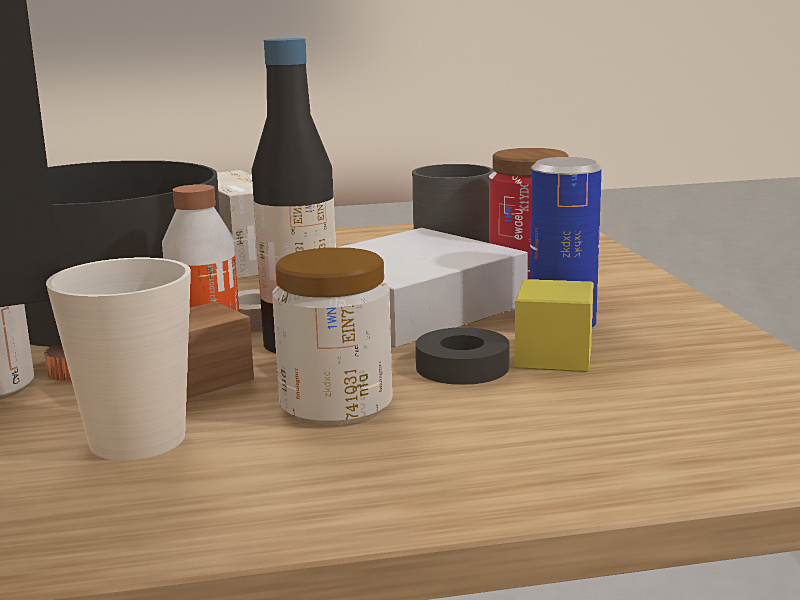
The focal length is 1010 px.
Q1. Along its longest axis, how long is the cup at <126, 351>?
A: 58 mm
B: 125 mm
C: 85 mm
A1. B

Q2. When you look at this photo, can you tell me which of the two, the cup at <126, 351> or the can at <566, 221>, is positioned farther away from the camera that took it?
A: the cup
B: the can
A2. B

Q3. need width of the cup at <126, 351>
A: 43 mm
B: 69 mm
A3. B

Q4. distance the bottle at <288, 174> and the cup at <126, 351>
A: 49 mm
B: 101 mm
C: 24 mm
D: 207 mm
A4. D

